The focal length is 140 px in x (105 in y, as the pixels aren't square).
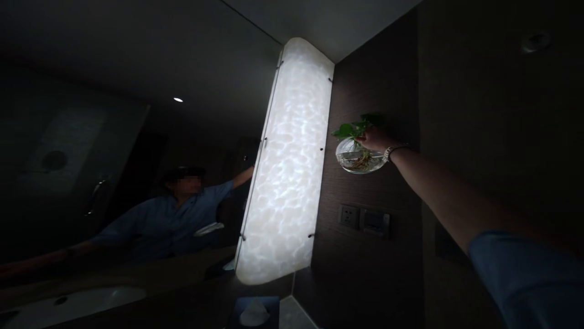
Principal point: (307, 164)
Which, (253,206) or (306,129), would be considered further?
(306,129)

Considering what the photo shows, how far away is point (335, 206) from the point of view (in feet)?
1.762

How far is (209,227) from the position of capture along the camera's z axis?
3.077 feet

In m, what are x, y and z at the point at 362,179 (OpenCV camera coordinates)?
(0.188, 0.069, 0.494)

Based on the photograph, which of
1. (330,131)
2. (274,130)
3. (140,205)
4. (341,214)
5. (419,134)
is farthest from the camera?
(140,205)

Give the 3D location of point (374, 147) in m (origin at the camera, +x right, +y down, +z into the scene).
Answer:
(0.160, -0.054, 0.347)

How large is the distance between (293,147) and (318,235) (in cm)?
47.8

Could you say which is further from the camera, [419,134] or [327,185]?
[327,185]

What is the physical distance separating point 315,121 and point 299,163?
10.66 inches

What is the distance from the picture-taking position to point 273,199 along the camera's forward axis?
50.0 centimetres

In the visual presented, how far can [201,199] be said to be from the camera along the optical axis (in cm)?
93.2

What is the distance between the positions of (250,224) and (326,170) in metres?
0.398

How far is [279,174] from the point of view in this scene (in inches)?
20.53

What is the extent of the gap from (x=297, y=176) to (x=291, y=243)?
1.061 feet

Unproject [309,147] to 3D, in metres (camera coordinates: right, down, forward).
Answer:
(0.008, -0.093, 0.609)

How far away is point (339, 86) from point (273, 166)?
616mm

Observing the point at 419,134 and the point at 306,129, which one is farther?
the point at 306,129

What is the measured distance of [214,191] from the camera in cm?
98.9

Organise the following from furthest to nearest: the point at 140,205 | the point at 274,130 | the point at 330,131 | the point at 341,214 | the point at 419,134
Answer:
1. the point at 140,205
2. the point at 330,131
3. the point at 274,130
4. the point at 341,214
5. the point at 419,134

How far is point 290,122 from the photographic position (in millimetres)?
565

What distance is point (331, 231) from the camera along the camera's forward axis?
0.526 metres

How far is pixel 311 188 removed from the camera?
60.1 cm

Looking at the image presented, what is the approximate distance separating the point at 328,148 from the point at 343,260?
1.799ft
